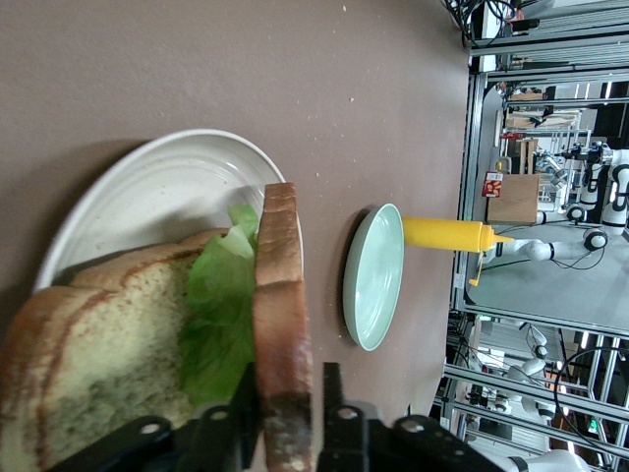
### Order the point at (154, 249) and the point at (296, 313) by distance to the camera: which is closest?
Pretty sure it's the point at (296, 313).

### Estimate how far from the lens the point at (61, 193) is.
Around 0.169 metres.

### Determine whether the point at (145, 261) is positioned farther from the camera than the point at (79, 441). Return a boolean.
true

### How far away does the point at (363, 91) sit from the point where this was shot?
Around 0.471 metres.

### Estimate how far from the lens the point at (97, 261) is.
Roughly 0.176 metres from the viewpoint.

